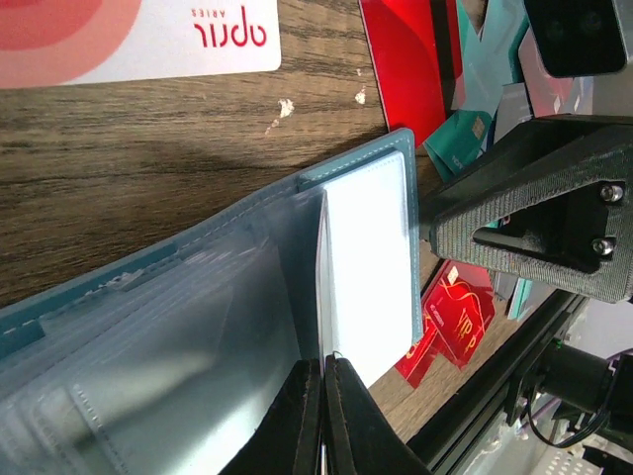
> How much distance lies between pixel <234, 32> and pixel <235, 71>, point to point, in centimeters? No need to be exact. Spell it out.
One centimetre
> What is the distance between the camera and pixel <147, 228>, in centimeters? No need to be exact. Spell it out.
Nine centimetres
> Please report the distance between the lens and pixel <484, 309>. Use centimeters. No need to be exact. Spell it out.
Twenty-seven centimetres
> Tell me the distance from the camera to pixel <368, 159>. Use centimeters. No need to be exact. Spell it out.
Fourteen centimetres
